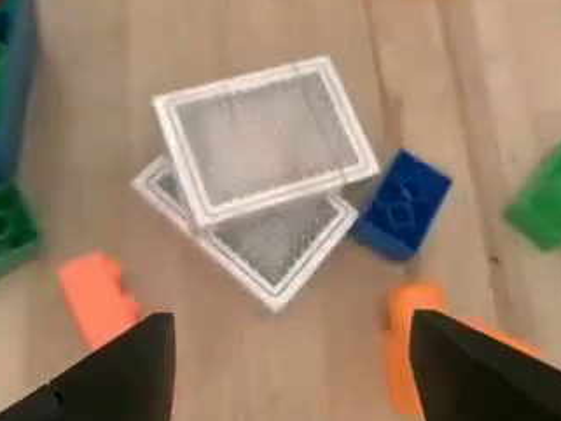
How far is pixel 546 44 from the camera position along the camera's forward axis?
37.1 centimetres

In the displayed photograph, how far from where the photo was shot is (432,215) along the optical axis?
0.283 m

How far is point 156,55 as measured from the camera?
30.4 cm

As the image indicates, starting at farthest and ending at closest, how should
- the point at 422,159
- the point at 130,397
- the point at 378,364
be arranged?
the point at 422,159
the point at 378,364
the point at 130,397

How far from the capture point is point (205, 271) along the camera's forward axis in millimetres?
271

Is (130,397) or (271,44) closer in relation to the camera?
(130,397)

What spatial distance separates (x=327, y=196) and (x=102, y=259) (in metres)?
0.107

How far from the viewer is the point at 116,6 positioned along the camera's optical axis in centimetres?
30.9

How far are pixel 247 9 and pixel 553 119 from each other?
0.633 feet

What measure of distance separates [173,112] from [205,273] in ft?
0.253

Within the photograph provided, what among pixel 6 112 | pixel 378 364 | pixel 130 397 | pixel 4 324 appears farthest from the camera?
pixel 378 364

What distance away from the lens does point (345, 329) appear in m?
0.277

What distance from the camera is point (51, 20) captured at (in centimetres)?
29.7

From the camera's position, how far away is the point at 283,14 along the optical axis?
1.090ft

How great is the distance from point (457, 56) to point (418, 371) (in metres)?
0.287

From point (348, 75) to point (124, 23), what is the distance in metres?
0.128

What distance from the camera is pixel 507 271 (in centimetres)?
30.9

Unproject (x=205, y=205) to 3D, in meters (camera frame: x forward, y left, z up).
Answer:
(0.242, 0.033, 0.002)

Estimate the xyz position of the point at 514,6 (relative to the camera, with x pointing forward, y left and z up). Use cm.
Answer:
(37.5, -14.8, 13.0)

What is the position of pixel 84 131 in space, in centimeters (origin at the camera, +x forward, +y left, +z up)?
(28.0, 9.9, 4.0)

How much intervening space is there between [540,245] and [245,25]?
20.3 centimetres

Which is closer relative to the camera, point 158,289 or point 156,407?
point 156,407
